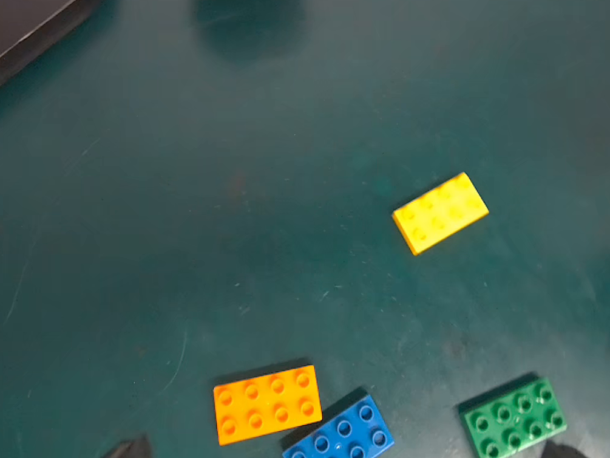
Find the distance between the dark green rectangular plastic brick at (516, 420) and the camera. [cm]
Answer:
26.7 cm
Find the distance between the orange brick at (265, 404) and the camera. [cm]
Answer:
26.0 cm
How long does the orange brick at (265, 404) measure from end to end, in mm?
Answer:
65 mm
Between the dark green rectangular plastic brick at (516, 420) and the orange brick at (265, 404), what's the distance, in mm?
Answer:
164 mm
